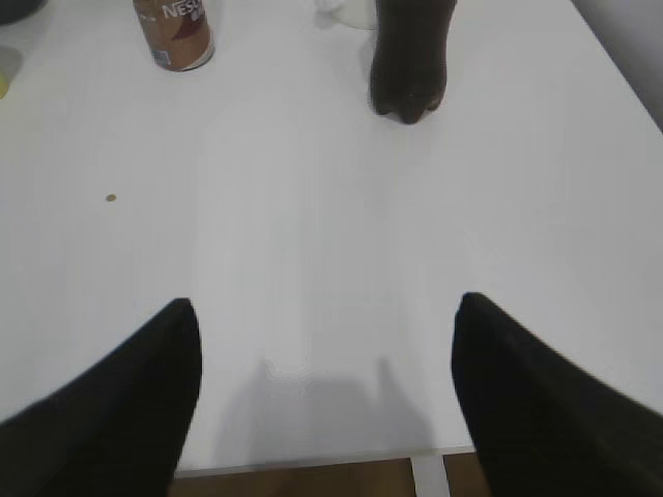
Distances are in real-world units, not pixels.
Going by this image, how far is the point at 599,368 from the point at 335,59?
314mm

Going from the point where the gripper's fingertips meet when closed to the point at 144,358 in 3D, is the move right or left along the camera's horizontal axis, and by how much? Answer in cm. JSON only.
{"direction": "left", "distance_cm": 3.2}

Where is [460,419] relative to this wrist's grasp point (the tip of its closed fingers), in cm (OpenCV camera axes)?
(6.8, 7.5, 14.8)

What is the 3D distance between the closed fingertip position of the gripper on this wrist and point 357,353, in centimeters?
17.7

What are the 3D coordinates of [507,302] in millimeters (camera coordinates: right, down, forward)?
(104, 44, 307)

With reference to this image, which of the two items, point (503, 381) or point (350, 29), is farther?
point (350, 29)

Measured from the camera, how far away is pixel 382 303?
30.9 cm

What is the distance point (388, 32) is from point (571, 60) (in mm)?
189

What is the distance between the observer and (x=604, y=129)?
0.386 metres

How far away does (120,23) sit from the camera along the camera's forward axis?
48.6cm

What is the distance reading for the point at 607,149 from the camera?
37.5 cm

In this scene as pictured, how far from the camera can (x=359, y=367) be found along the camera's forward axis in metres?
0.287

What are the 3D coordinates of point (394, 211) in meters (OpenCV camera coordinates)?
(0.042, -0.012, 0.348)

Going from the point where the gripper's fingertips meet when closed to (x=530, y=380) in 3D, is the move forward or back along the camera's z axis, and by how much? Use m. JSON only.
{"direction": "back", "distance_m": 0.038}

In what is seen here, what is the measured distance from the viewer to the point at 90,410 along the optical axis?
2.94 inches

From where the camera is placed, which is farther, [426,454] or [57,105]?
[57,105]

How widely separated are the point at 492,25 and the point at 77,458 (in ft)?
1.608

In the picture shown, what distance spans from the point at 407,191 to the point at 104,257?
208 mm

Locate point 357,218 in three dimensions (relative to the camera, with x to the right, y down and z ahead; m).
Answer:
(0.017, -0.007, 0.346)

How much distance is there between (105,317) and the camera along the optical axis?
12.16 inches

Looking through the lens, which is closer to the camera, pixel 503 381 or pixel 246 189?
pixel 503 381

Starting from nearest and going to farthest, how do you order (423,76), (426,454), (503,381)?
(503,381)
(426,454)
(423,76)

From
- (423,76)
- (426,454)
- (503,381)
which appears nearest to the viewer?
(503,381)

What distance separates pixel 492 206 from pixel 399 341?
0.120 meters

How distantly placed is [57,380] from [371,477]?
0.181 meters

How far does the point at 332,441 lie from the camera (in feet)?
0.869

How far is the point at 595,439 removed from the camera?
6.6 cm
